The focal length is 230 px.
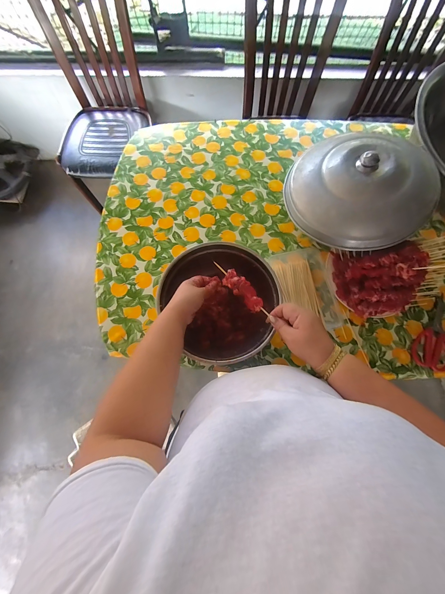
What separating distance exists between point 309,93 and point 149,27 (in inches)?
32.19

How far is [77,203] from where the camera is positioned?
1.477 m

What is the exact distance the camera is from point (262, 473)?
17.8 centimetres

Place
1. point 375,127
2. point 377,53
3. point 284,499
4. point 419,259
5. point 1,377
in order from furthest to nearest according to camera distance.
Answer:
point 1,377 > point 377,53 > point 375,127 > point 419,259 > point 284,499

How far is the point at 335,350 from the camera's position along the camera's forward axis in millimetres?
373

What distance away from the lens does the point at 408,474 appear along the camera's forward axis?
0.170m

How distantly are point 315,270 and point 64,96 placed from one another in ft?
5.084

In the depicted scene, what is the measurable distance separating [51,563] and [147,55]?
5.641 ft

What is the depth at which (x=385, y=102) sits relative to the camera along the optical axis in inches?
48.19

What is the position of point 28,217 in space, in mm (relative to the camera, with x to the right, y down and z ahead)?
(-1276, -520, 1515)

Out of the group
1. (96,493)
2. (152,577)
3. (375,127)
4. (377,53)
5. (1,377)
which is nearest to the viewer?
(152,577)

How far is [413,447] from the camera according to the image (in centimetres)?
18.6

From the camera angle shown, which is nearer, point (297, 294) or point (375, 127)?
point (297, 294)

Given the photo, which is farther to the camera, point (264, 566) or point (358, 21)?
point (358, 21)

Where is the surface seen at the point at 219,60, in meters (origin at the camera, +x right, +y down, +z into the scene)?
(-0.014, -1.199, 1.168)

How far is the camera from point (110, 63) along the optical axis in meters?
1.076

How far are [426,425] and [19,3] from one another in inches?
77.15

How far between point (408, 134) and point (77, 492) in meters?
1.242

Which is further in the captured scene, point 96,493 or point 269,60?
point 269,60

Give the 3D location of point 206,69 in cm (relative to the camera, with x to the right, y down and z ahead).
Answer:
(-8.3, -118.3, 119.5)

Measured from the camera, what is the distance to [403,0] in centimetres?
88.8

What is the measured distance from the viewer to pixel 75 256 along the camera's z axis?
1479mm

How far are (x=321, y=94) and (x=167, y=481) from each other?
5.480 feet
